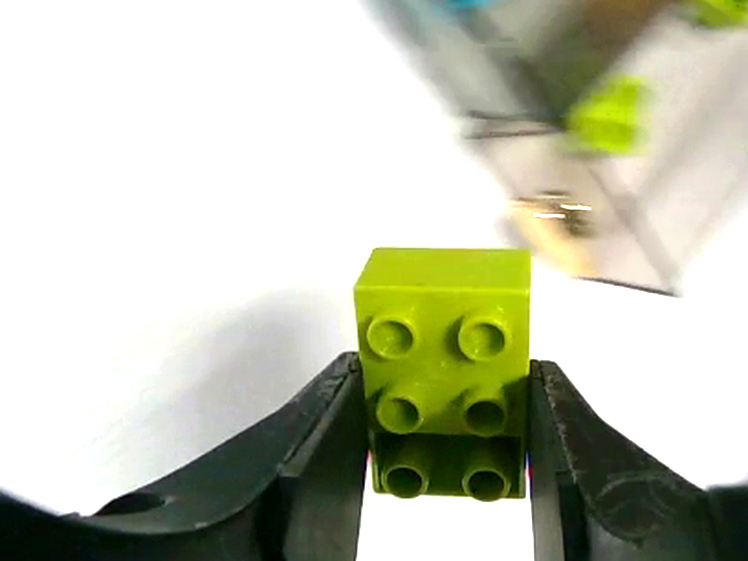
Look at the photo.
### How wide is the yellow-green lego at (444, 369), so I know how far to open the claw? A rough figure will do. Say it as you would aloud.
three centimetres

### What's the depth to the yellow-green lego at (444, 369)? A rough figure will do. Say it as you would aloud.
thirteen centimetres

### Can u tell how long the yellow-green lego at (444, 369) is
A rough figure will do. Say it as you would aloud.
five centimetres

